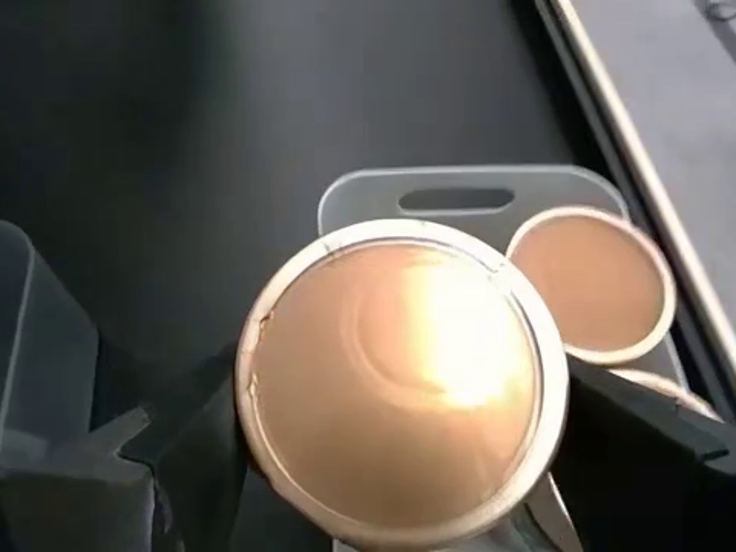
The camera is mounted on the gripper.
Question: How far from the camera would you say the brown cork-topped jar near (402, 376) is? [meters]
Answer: 0.090

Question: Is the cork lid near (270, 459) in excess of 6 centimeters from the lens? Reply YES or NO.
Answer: YES

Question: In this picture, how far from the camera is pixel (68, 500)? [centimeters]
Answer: 4.7

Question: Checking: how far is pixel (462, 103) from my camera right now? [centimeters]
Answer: 36.9

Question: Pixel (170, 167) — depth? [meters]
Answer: 0.323

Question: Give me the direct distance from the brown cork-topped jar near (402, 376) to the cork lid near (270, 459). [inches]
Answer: 1.1

